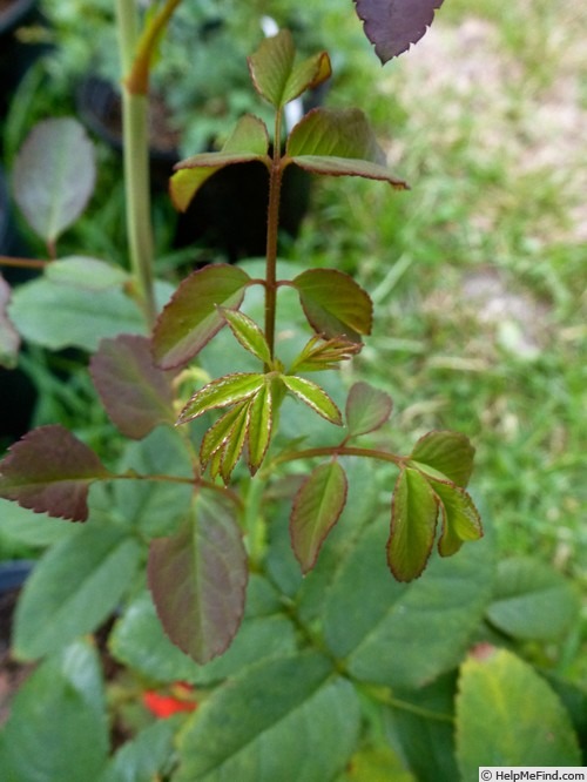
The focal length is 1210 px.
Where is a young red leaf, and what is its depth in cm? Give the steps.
Pixel: (201, 579)
Edge pixels: (196, 661), (207, 492)
Span in the image = √((207 - 196)² + (661 - 492)²) = 169 px
True span ≈ 4.1 cm
Distance from the camera = focal length × true span / span in the image = 1210 × 4.1 / 169 = 29.4 cm
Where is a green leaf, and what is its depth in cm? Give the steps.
Pixel: (177, 665)
Edge pixels: (109, 646), (295, 646)
Span in the image = 295 - 109 = 186 px
True span ≈ 5.3 cm
Distance from the camera = focal length × true span / span in the image = 1210 × 5.3 / 186 = 34.5 cm
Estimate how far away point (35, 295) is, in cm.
40.8
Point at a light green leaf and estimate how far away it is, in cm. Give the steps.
Pixel: (74, 588)
Edge pixels: (15, 654), (126, 531)
Span in the image = √((126 - 15)² + (654 - 531)²) = 166 px
True span ≈ 5.2 cm
Distance from the camera = focal length × true span / span in the image = 1210 × 5.2 / 166 = 37.9 cm
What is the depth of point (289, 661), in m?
0.33
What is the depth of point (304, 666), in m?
0.33
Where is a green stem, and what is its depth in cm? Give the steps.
Pixel: (272, 235)
Edge pixels: (272, 357), (279, 110)
Span in the image = √((279 - 272)² + (357 - 110)²) = 247 px
True span ≈ 5.3 cm
Distance from the camera = focal length × true span / span in the image = 1210 × 5.3 / 247 = 26.0 cm
